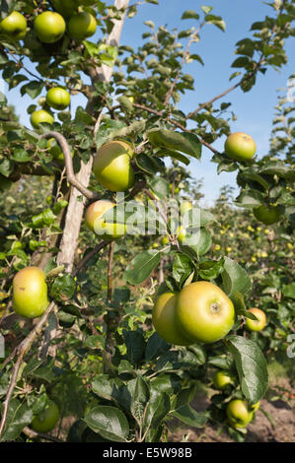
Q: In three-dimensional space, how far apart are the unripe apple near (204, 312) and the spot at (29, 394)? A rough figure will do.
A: 18 inches
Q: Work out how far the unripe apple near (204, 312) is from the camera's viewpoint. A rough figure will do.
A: 18 inches
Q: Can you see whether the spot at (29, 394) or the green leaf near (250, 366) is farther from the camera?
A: the spot at (29, 394)
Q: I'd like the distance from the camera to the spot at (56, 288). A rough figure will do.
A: 26 inches
